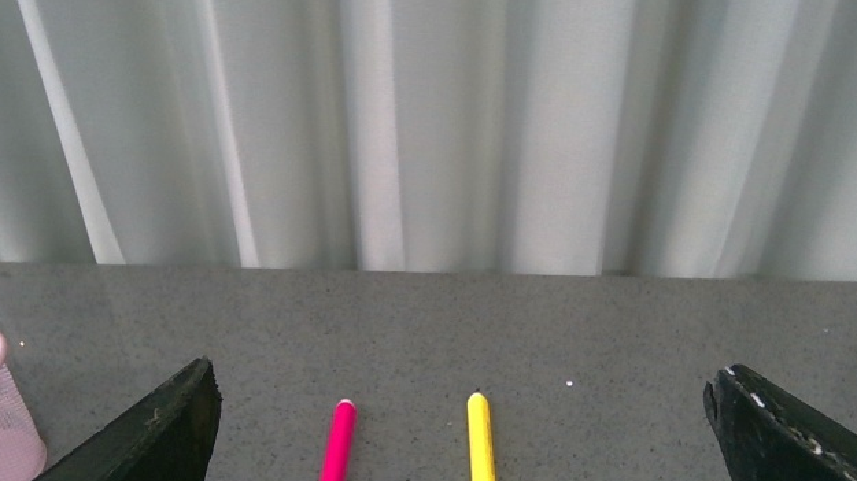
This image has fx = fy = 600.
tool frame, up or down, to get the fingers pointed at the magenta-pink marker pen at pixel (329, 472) Down
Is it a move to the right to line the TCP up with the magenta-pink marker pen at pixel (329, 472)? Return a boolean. False
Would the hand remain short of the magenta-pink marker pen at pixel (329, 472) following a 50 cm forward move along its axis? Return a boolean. False
